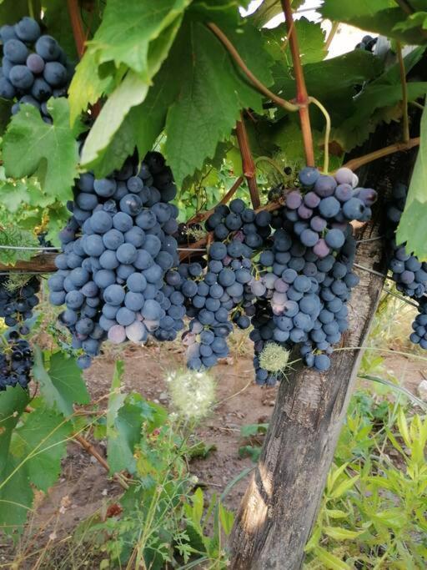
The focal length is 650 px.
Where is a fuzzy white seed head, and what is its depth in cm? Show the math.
Position in the image: (192, 392)
Endpoints: (177, 370), (205, 415)
Size in the image = sqrt((205 - 177)^2 + (415 - 370)^2) = 53 px
True size ≈ 5.4 cm
Distance from the camera = focal length * true size / size in the image = 650 * 5.4 / 53 = 66.2 cm
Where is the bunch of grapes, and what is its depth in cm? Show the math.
Position in the image: (118, 258)
Endpoints: (87, 366), (150, 153)
Size in the image = sqrt((150 - 87)^2 + (366 - 153)^2) = 222 px
True size ≈ 17.4 cm
Distance from the camera = focal length * true size / size in the image = 650 * 17.4 / 222 = 50.9 cm
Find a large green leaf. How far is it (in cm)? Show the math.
Position in the image: (208, 97)
Endpoints: (175, 179), (243, 27)
Size in the image = sqrt((243 - 175)^2 + (179 - 27)^2) = 167 px
True size ≈ 12.7 cm
Distance from the camera = focal length * true size / size in the image = 650 * 12.7 / 167 = 49.4 cm
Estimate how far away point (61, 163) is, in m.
0.496
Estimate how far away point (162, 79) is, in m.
0.483
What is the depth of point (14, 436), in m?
0.810
